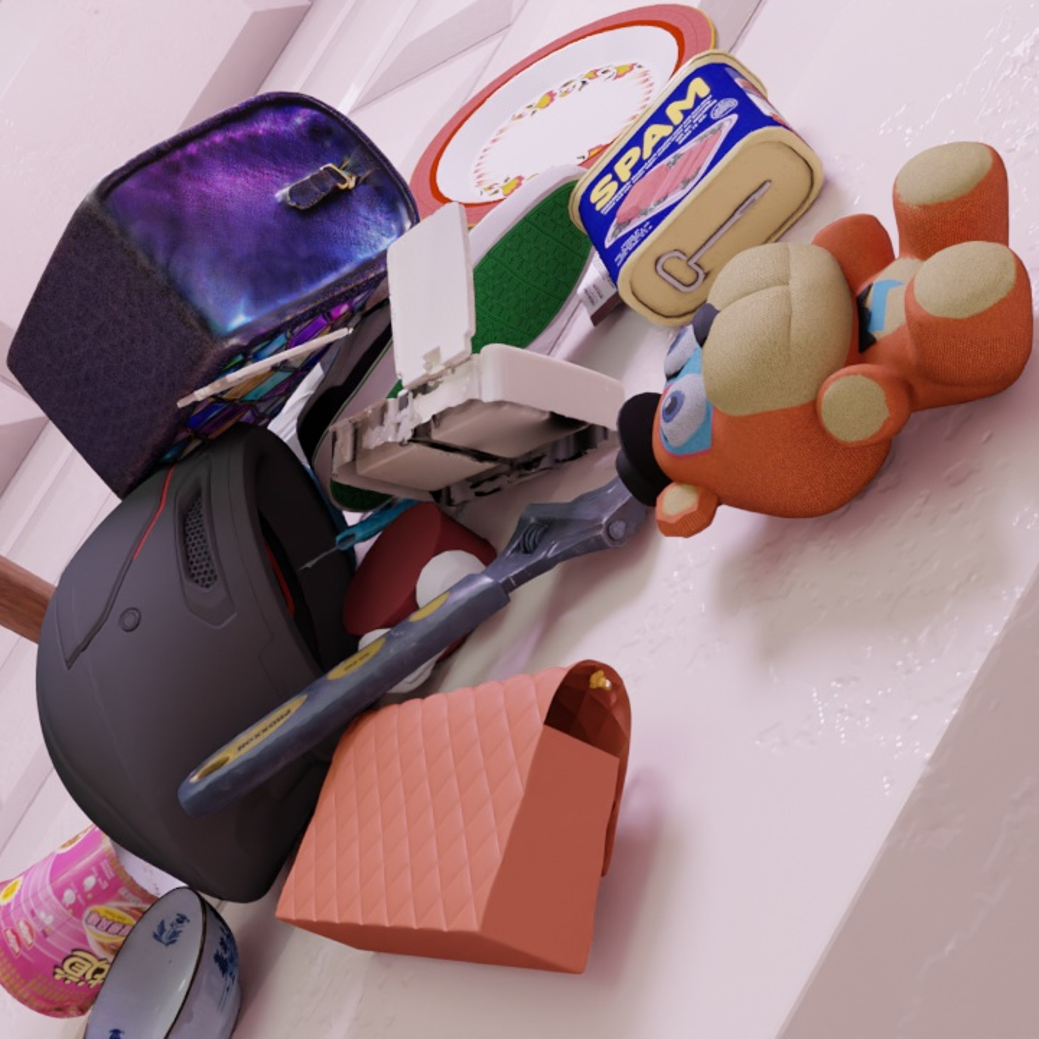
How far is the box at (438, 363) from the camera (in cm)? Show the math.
Edge pixels: (188, 403), (459, 203)
Actual size across the line of sight ≈ 17.0 cm
Apparent size = √((459 − 188)² + (403 − 203)²) = 337 px
Focal length ≈ 1320 px
Depth = focal length × actual size / apparent size = 1320 × 17.0 / 337 = 66.6 cm
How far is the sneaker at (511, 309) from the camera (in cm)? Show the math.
Edge pixels: (581, 171), (335, 505)
Actual size across the line of sight ≈ 24.0 cm
Apparent size = √((581 − 335)² + (505 − 171)²) = 415 px
Depth = focal length × actual size / apparent size = 1320 × 24.0 / 415 = 76.3 cm
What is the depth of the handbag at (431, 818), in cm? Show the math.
Edge pixels: (301, 840), (614, 838)
Actual size across the line of sight ≈ 12.7 cm
Apparent size = √((614 − 301)² + (840 − 838)²) = 313 px
Depth = focal length × actual size / apparent size = 1320 × 12.7 / 313 = 53.6 cm
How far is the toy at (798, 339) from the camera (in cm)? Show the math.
Edge pixels: (619, 478), (1008, 200)
Actual size across the line of sight ≈ 17.5 cm
Apparent size = √((1008 − 619)² + (478 − 200)²) = 478 px
Depth = focal length × actual size / apparent size = 1320 × 17.5 / 478 = 48.3 cm
